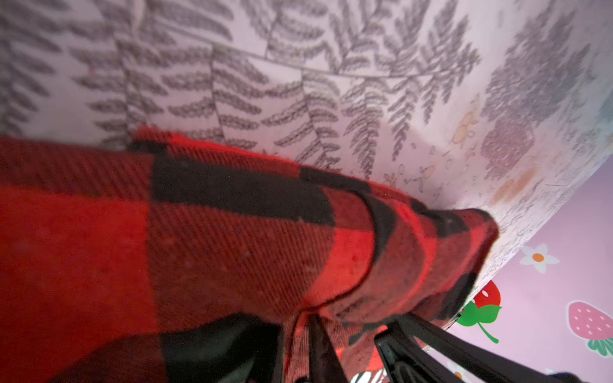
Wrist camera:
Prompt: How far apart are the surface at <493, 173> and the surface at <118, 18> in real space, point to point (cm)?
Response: 22.7 cm

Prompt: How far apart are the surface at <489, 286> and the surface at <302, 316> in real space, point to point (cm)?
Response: 69.2 cm

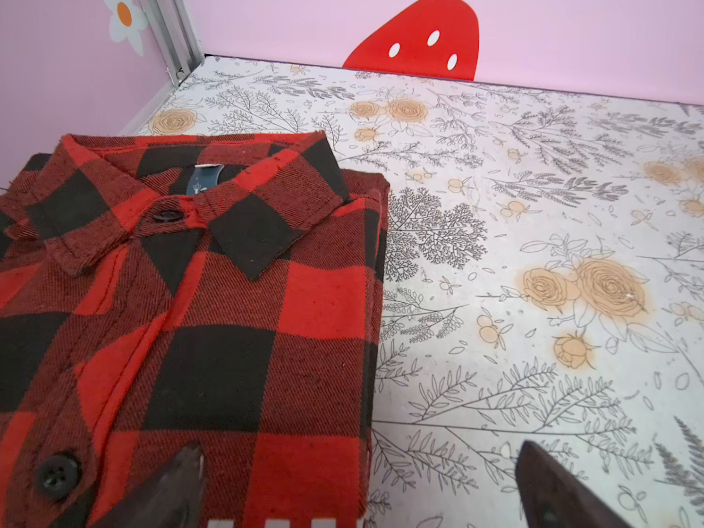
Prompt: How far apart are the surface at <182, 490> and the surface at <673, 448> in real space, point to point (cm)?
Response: 19.3 cm

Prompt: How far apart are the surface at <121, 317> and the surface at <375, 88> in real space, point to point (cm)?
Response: 28.9 cm

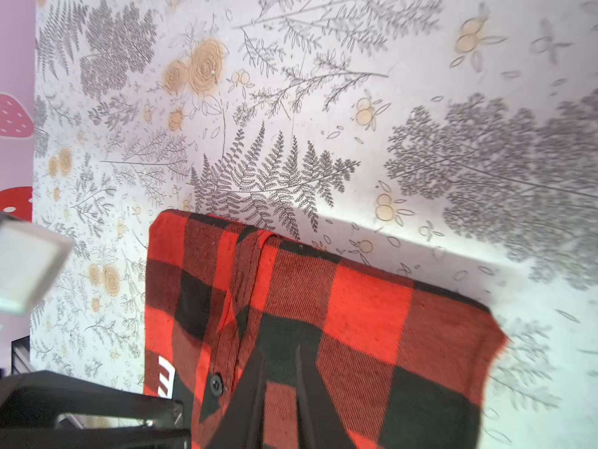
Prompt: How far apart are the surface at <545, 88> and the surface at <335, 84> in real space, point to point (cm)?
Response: 11.0 cm

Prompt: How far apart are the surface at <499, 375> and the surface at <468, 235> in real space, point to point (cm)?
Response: 7.4 cm

